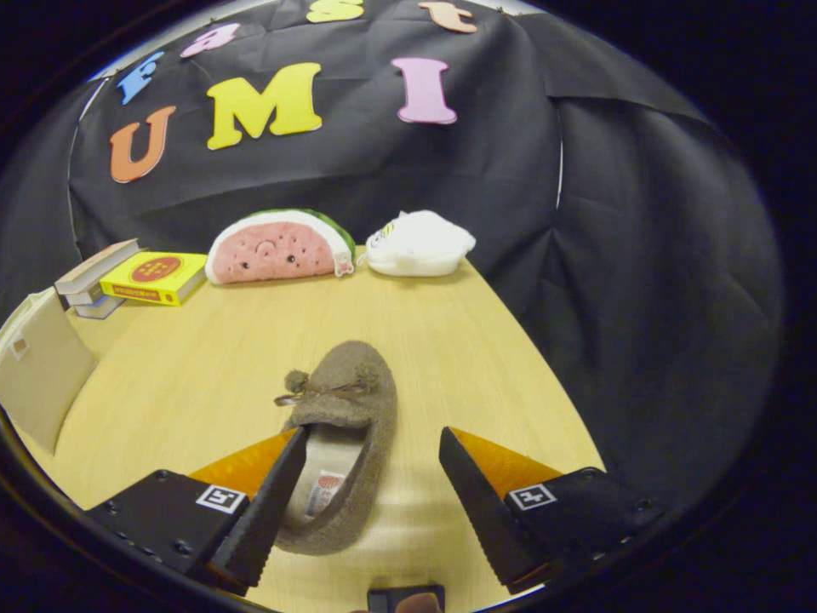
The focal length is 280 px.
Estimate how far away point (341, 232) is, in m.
0.512
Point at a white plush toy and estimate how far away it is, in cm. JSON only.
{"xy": [419, 245], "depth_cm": 46.0}
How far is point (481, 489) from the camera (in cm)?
7.9
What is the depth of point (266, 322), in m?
0.409
